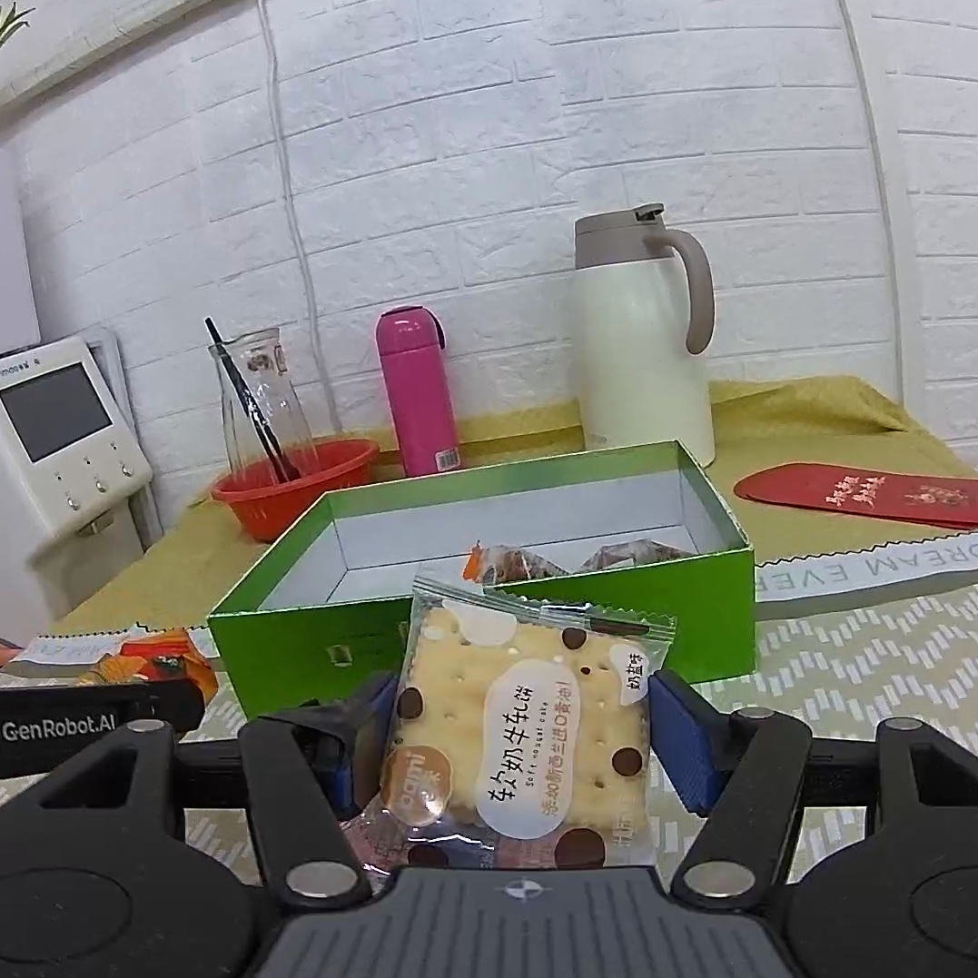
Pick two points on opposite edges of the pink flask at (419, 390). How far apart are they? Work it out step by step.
Actual size ≈ 6.0 cm
Opposite edges: (388, 396), (447, 385)
Size in the image = √((447 − 388)² + (396 − 385)²) = 60 px
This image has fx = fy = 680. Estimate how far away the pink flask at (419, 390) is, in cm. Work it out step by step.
Depth = focal length × actual size / size in the image = 680 × 6.0 / 60 = 68.0 cm
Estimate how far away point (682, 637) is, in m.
0.308
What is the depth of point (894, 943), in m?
0.043
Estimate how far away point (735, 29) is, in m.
0.571
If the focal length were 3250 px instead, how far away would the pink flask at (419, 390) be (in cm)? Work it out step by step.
Depth = focal length × actual size / size in the image = 3250 × 6.0 / 60 = 325.0 cm
